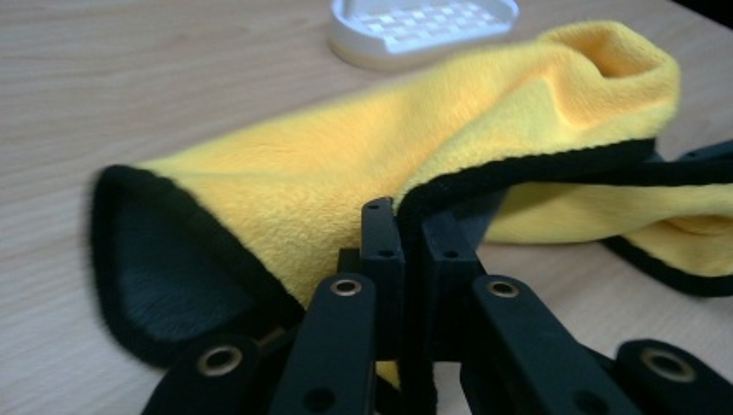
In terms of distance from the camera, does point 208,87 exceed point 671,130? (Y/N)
N.

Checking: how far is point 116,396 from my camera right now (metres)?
The photo places point 116,396 at a depth of 0.13 m.

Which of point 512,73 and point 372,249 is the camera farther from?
Of point 512,73 and point 372,249, the more distant from the viewpoint is point 512,73.

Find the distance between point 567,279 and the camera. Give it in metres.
The depth of point 567,279 is 0.18 m.

